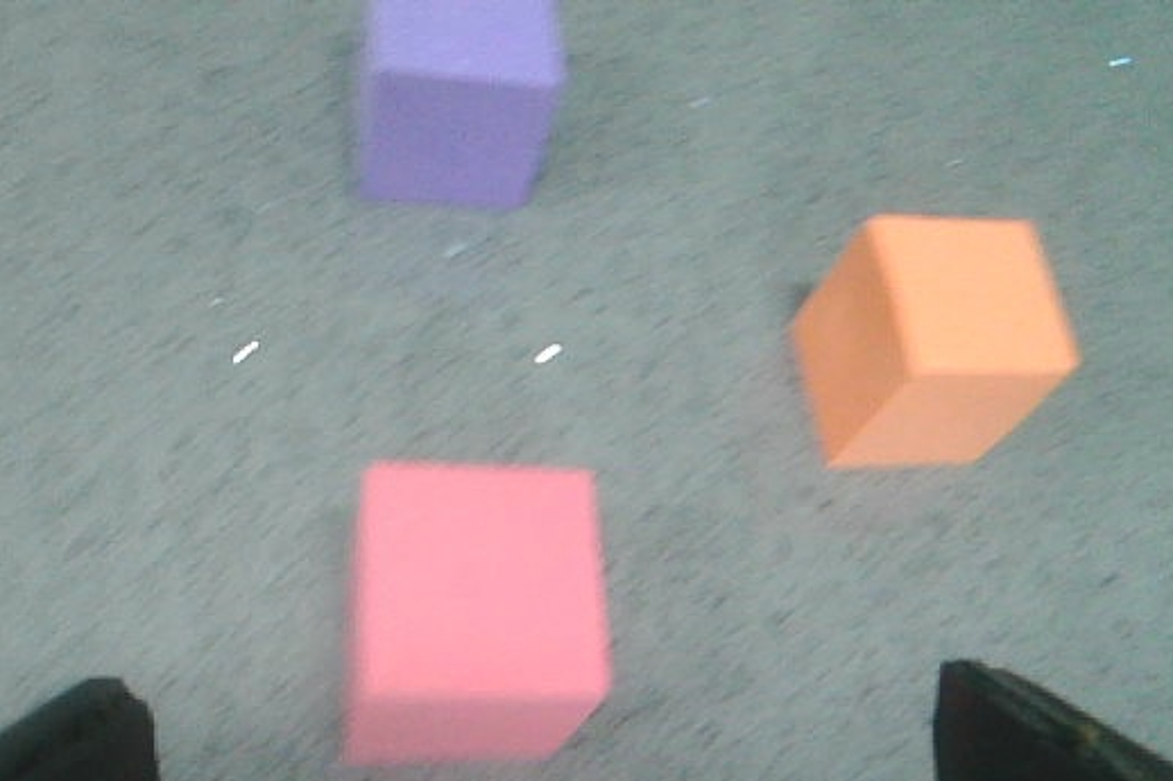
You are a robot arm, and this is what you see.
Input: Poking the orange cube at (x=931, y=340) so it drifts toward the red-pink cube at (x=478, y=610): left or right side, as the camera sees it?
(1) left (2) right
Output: (2) right
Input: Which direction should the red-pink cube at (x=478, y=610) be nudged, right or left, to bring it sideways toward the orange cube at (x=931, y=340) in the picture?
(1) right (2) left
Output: (1) right
